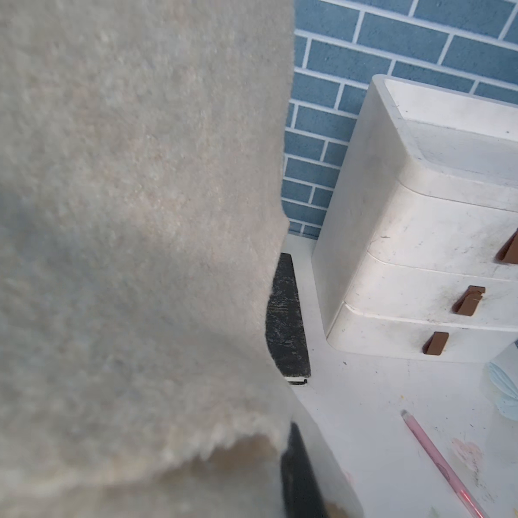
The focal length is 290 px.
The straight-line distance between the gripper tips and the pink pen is 34.8cm.
